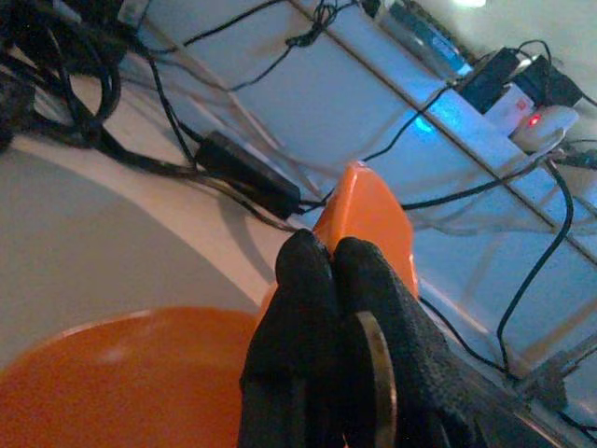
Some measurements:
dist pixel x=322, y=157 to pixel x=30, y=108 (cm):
30.7
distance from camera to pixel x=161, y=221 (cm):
28.2
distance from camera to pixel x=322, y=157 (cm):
47.8
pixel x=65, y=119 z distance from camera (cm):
29.4
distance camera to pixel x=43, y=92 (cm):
29.8
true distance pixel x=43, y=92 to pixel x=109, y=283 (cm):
19.2
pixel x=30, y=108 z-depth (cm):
25.6
